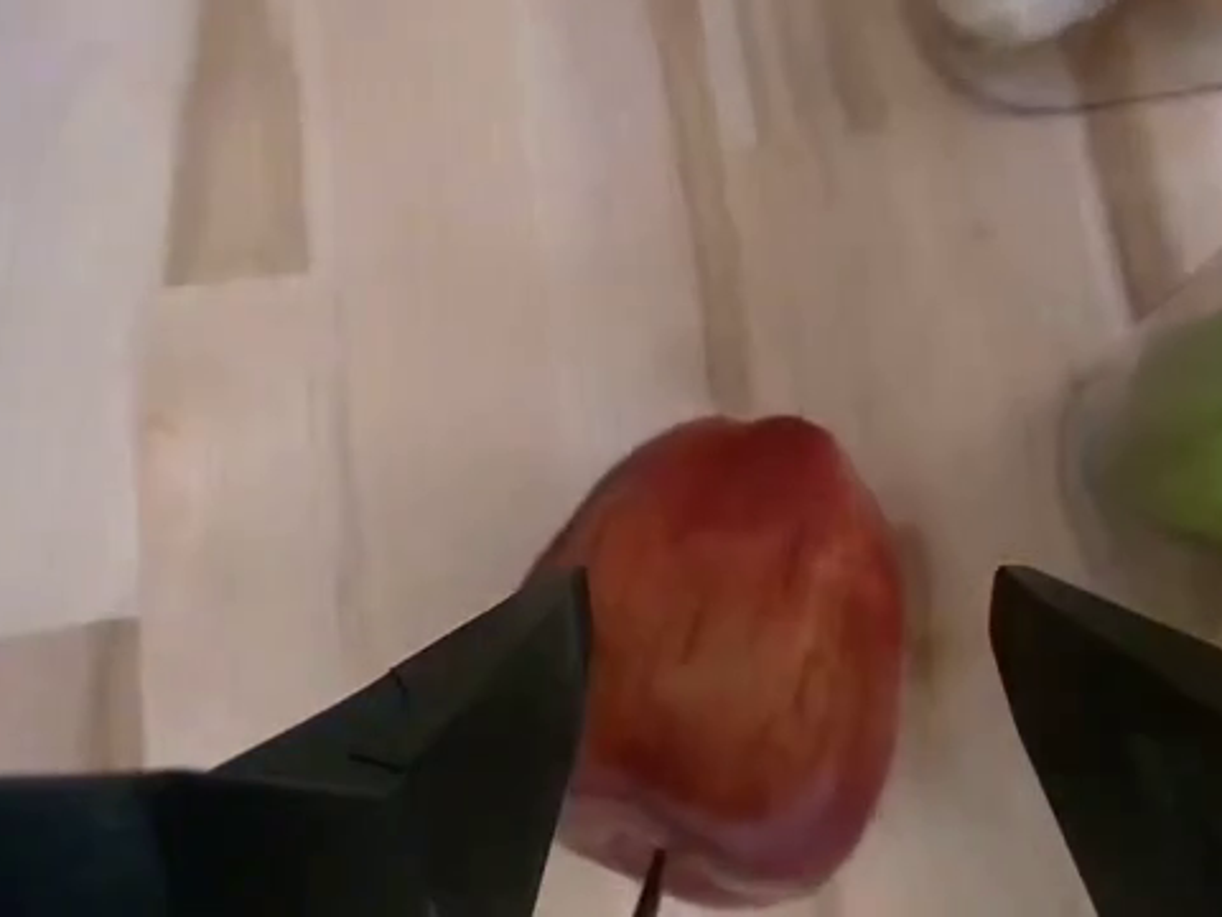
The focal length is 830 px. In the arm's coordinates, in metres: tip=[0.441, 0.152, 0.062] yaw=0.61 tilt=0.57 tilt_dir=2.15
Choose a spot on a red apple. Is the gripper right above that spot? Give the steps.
Red apple: pixel (739, 666)
Spot straight below the gripper: (802, 605)
Error right in the picture ≈ -0.009 m
Error up in the picture ≈ -0.008 m
Picture right, in the arm's axes = (cos(yaw), sin(yaw)) = (cos(0.61), sin(0.61)) = (0.820, 0.573)
Picture up, in the arm's axes = (-sin(yaw), cos(yaw)) = (-0.573, 0.820)
Move = error right × picture right + error up × picture up = -0.009 × (0.820, 0.573) + (-0.008) × (-0.573, 0.820) = (-0.003, -0.012) m
Target = tip + move = (0.441, 0.152) + (-0.003, -0.012) = (0.438, 0.140) m
Distance to move = √((-0.003)² + (-0.012)²) = 0.012 m
Lined up (within 0.02 m)? 0.012 < 0.02, so yes
